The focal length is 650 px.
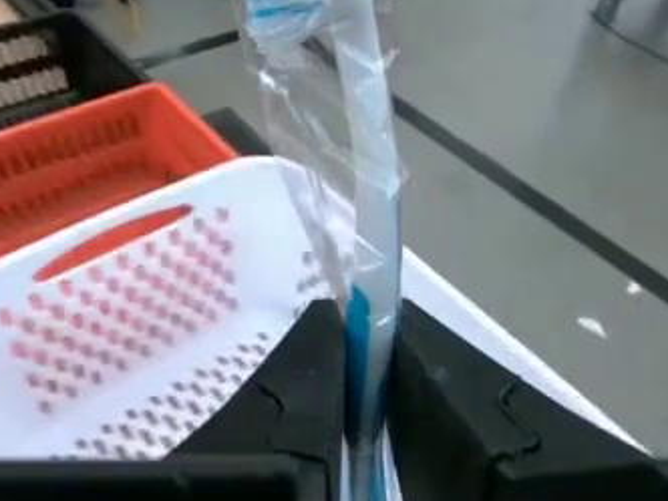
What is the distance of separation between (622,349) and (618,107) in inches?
38.14

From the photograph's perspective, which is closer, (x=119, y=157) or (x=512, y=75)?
(x=119, y=157)

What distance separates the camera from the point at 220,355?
0.921ft

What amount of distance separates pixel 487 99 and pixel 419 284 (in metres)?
1.917

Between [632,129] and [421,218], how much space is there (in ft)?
2.634

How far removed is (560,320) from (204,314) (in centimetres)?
127.5

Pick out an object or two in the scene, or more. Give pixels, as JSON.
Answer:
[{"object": "wrapped blue toothbrush", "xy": [320, 41]}]

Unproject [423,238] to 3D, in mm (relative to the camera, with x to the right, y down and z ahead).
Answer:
(210, -30, 1568)

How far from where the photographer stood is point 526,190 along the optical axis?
5.661 ft

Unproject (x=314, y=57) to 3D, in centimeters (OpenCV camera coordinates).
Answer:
(-0.3, -2.7, 8.9)

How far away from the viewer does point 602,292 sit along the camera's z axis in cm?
149.5

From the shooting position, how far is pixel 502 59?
2.209 meters

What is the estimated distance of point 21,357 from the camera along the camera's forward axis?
0.224m

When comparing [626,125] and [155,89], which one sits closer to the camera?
[155,89]

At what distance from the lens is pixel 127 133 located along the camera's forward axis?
1.084 ft

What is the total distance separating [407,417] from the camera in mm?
85

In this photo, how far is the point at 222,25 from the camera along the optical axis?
2.226 metres

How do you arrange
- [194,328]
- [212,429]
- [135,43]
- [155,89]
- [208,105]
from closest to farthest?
[212,429]
[194,328]
[155,89]
[208,105]
[135,43]
